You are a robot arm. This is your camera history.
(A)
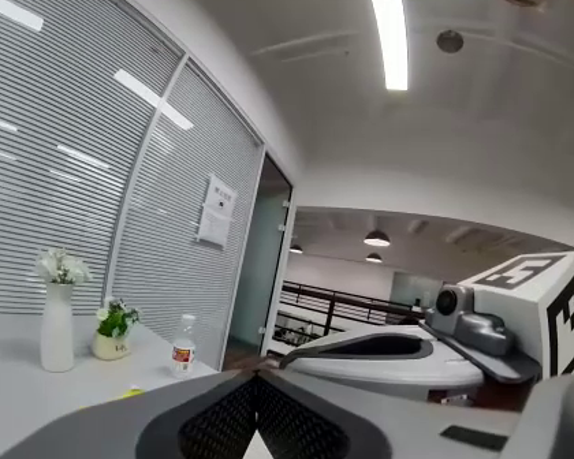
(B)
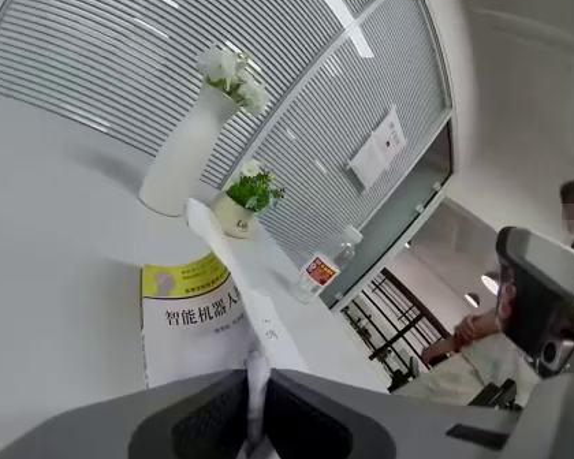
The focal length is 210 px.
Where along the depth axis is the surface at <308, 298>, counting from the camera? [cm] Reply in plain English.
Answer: It's roughly 43.6 centimeters from the lens.
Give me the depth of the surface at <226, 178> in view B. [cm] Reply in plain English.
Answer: It's roughly 91.2 centimeters from the lens.
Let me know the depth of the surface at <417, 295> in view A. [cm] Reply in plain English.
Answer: Close to 496.4 centimeters.
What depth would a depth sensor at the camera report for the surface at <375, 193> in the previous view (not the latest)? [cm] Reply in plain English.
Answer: Around 272.5 centimeters.
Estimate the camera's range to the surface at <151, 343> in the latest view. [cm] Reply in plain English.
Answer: It's 12.7 centimeters away.
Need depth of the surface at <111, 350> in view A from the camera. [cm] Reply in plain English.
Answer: It's 41.3 centimeters away.
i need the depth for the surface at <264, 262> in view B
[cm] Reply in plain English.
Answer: Roughly 49.4 centimeters from the viewpoint.
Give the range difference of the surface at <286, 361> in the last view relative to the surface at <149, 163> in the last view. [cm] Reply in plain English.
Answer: Around -36.6 centimeters, I think.
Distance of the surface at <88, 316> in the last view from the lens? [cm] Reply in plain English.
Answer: I'd estimate 11.0 centimeters.
